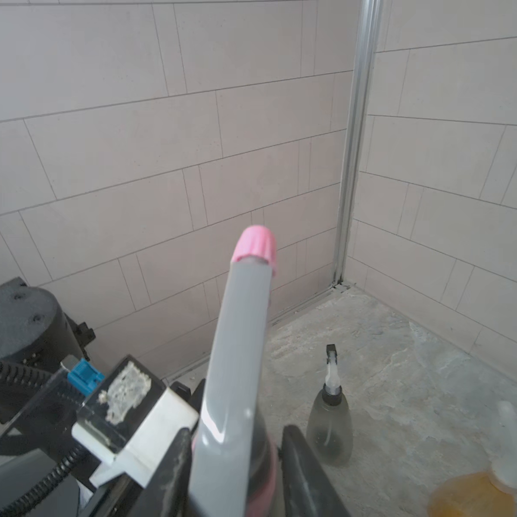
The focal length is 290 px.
The horizontal and vertical correction to target the whitish nozzle at (513, 469) is 30.8 cm to the right and 23.8 cm down.
